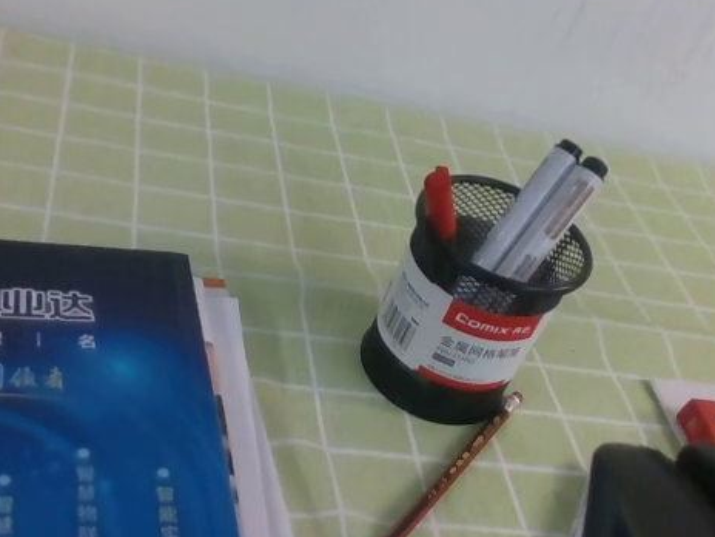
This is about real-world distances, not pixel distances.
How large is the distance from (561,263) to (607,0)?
1.090 ft

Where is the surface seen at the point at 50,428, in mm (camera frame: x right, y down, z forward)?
(-118, 61, 352)

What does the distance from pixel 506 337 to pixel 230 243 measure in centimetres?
18.2

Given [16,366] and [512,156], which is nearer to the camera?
[16,366]

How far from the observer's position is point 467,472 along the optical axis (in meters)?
0.46

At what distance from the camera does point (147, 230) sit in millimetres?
534

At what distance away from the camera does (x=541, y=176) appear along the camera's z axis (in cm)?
47.0

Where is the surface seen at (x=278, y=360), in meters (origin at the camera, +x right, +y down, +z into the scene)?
(-0.041, 0.048, 0.483)

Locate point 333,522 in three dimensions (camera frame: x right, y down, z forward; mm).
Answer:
(-11, 113, 411)

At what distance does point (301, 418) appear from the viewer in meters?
0.46

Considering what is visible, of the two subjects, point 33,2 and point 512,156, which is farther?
point 512,156

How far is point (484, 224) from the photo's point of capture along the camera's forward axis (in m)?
0.50

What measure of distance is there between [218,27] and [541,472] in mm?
407

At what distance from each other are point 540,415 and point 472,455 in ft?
0.22

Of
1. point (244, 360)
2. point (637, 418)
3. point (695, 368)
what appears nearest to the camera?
point (244, 360)

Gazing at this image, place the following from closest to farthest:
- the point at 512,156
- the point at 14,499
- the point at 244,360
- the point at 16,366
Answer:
1. the point at 14,499
2. the point at 16,366
3. the point at 244,360
4. the point at 512,156

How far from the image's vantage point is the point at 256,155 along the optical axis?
2.084 feet

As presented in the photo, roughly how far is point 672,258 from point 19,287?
470mm

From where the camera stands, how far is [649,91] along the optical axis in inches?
30.77

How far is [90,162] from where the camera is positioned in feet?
1.87

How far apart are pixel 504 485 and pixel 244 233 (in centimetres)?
21.5

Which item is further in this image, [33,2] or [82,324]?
[33,2]

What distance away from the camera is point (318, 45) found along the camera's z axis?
716 mm
